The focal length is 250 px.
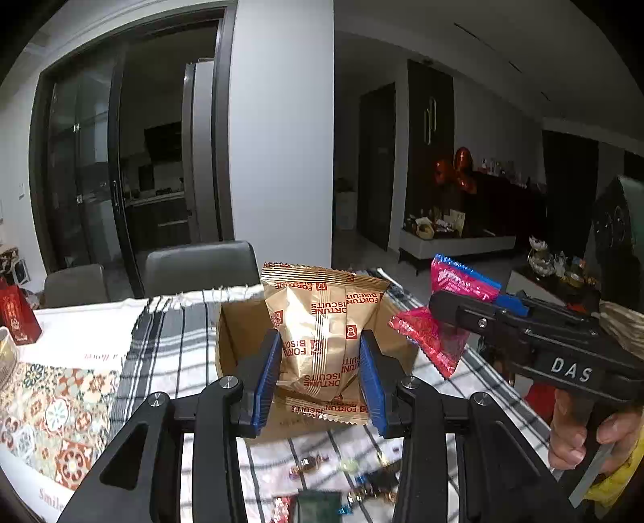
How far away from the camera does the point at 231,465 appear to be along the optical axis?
4.5cm

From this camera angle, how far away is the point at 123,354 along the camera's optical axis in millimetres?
392

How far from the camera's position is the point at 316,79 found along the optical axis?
1.078 metres

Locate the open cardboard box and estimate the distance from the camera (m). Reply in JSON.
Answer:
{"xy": [238, 334], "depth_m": 0.350}

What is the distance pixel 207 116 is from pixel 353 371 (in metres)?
1.527

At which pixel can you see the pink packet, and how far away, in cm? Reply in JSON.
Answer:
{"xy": [427, 338], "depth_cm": 14.2}

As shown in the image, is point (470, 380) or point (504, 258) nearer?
point (470, 380)

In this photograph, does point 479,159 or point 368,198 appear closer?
point 479,159

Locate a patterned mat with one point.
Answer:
(52, 410)

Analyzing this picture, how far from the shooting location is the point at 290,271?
127 millimetres

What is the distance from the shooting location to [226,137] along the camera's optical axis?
1.109 meters

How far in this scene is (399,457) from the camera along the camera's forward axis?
0.807 ft

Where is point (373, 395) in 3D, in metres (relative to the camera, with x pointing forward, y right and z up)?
(0.081, 0.020, -0.044)

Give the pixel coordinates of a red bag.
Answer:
[16,318]

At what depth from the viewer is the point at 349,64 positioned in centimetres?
240.4

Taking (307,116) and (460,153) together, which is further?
(460,153)

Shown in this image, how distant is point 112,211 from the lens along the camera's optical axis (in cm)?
112.1

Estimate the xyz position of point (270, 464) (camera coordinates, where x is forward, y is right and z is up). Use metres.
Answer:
(0.247, -0.063, -0.248)

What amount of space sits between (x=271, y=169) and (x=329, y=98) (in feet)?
1.780

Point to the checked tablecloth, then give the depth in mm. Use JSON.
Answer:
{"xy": [169, 346], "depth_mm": 439}

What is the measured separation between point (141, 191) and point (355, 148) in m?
3.271

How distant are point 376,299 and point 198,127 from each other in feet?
5.134
